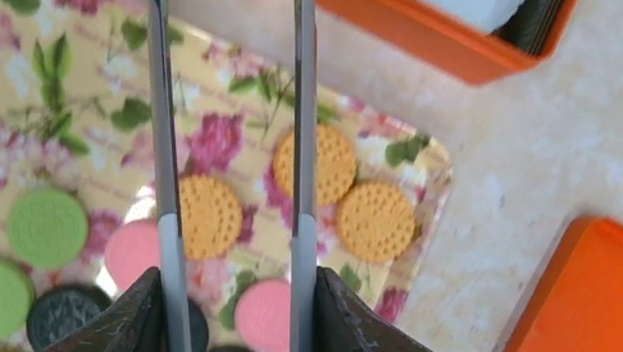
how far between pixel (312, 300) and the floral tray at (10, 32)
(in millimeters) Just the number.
262

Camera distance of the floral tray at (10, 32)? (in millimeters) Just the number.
298

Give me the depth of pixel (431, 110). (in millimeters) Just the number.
357

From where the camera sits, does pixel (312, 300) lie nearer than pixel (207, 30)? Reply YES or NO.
YES

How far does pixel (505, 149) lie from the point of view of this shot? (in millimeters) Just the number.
367

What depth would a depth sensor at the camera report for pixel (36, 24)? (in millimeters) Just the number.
301

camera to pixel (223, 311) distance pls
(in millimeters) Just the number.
318

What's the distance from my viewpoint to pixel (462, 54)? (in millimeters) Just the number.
324

